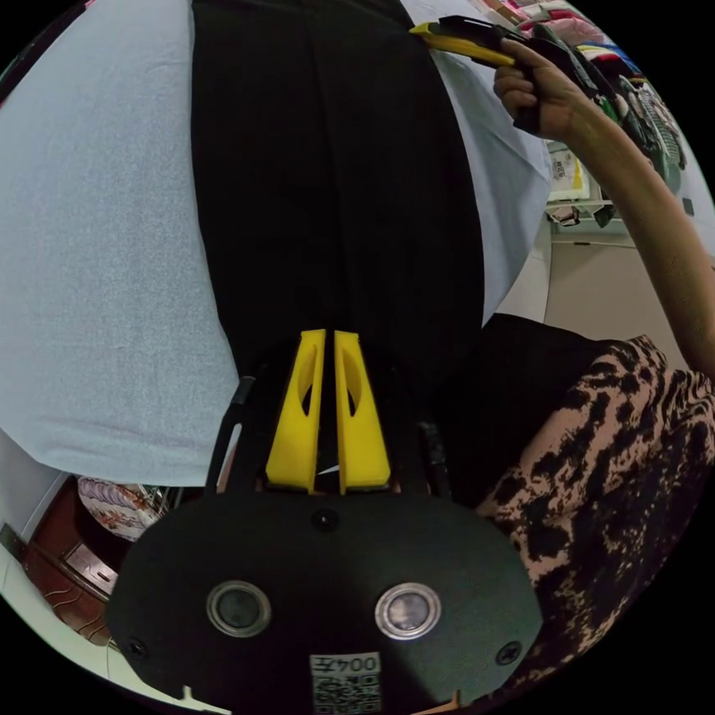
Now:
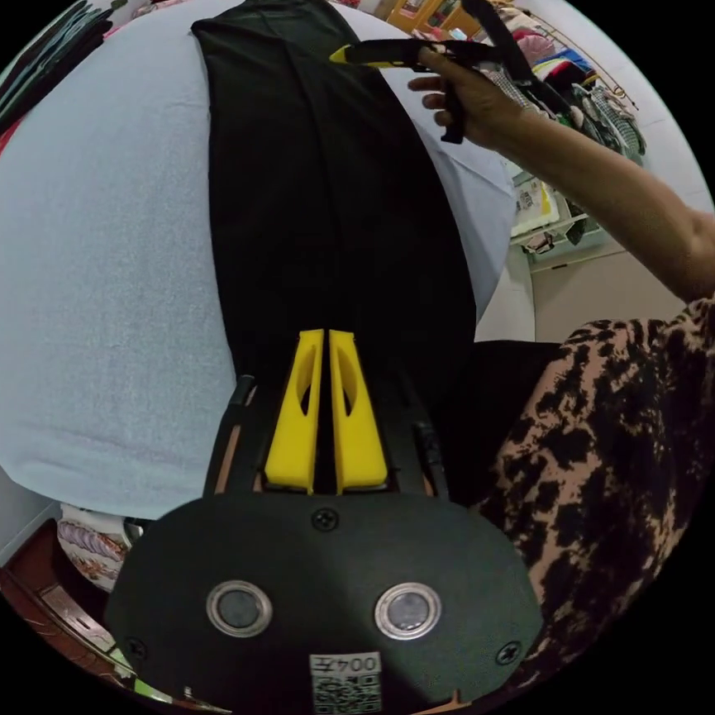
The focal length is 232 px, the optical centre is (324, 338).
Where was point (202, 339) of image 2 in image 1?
[204, 340]
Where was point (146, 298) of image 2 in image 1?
[144, 301]
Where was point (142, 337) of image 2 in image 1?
[145, 339]
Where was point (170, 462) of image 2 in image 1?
[184, 445]
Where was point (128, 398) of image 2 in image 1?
[140, 394]
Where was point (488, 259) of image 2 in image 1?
[511, 250]
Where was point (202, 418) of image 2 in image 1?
[210, 410]
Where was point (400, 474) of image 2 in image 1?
on the gripper
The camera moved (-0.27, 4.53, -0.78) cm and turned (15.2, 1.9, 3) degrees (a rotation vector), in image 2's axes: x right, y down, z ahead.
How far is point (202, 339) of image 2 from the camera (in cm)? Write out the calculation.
Same point in image 1: (204, 340)
Lens distortion: too large to triangulate
Depth by eye: about 15.2 cm
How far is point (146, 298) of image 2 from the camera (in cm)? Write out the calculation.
Same point in image 1: (144, 301)
Lens distortion: too large to triangulate
Depth by eye: about 14.0 cm
